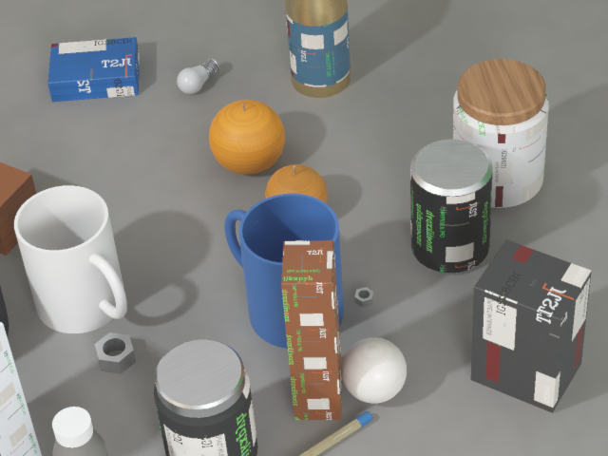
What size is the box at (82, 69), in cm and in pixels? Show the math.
Actual size: about 9.5 cm
Opposite edges: (49, 73), (138, 65)
Size in pixels = sqrt((138 - 49)^2 + (73 - 65)^2) = 89 px
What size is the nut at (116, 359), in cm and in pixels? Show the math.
Actual size: about 4.0 cm
Opposite edges: (109, 333), (121, 374)
Size in pixels = sqrt((121 - 109)^2 + (374 - 333)^2) = 43 px
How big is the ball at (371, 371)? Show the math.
Actual size: about 5.5 cm
Opposite edges: (351, 393), (396, 347)
Size in pixels = sqrt((396 - 351)^2 + (393 - 347)^2) = 64 px
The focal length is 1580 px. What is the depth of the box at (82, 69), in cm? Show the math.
Distance from the camera = focal length * actual size / size in pixels = 1580 * 9.5 / 89 = 168.7 cm
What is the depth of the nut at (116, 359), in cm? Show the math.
Distance from the camera = focal length * actual size / size in pixels = 1580 * 4.0 / 43 = 147.0 cm
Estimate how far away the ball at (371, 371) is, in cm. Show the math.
Distance from the camera = focal length * actual size / size in pixels = 1580 * 5.5 / 64 = 135.8 cm
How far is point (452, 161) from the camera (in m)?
1.43
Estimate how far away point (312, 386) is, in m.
1.34
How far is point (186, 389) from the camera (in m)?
1.26
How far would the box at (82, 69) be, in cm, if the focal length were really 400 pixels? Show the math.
Distance from the camera = focal length * actual size / size in pixels = 400 * 9.5 / 89 = 42.7 cm
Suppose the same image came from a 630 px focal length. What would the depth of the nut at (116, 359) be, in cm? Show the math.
Distance from the camera = focal length * actual size / size in pixels = 630 * 4.0 / 43 = 58.6 cm
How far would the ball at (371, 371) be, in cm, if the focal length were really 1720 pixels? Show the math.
Distance from the camera = focal length * actual size / size in pixels = 1720 * 5.5 / 64 = 147.8 cm
